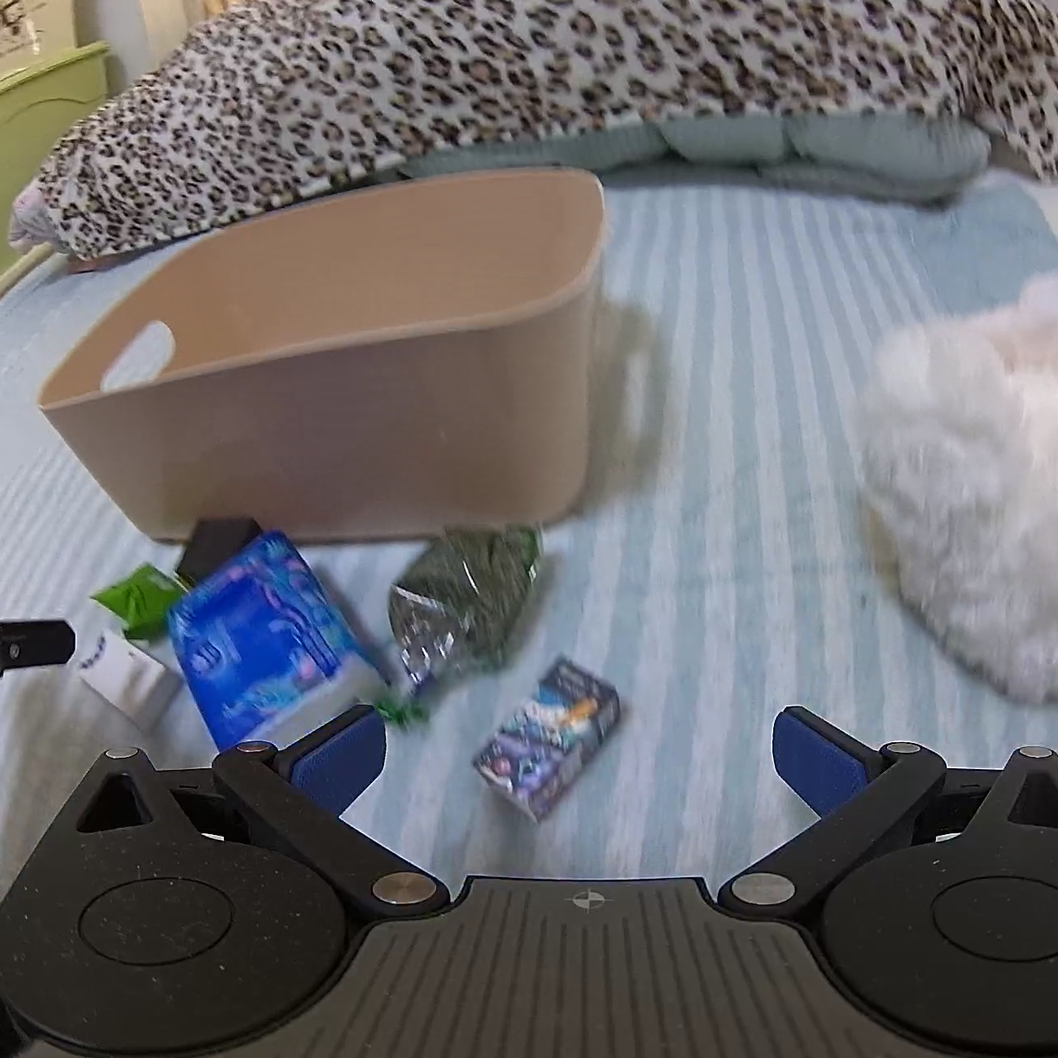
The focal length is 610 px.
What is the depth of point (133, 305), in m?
0.273
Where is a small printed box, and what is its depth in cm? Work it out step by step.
Pixel: (551, 752)
Opposite edges: (503, 795), (601, 679)
Size in the image = √((601 - 503)² + (795 - 679)²) = 152 px
Physical size ≈ 5.1 cm
Distance = focal length · physical size / size in the image = 610 · 5.1 / 152 = 20.5 cm
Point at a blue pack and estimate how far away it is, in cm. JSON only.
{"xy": [264, 642], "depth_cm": 20.3}
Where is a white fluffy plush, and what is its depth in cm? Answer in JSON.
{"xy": [1047, 505], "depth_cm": 16.1}
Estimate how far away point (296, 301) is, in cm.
35.6
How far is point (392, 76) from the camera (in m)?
0.447
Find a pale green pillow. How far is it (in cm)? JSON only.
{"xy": [795, 137], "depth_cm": 50.8}
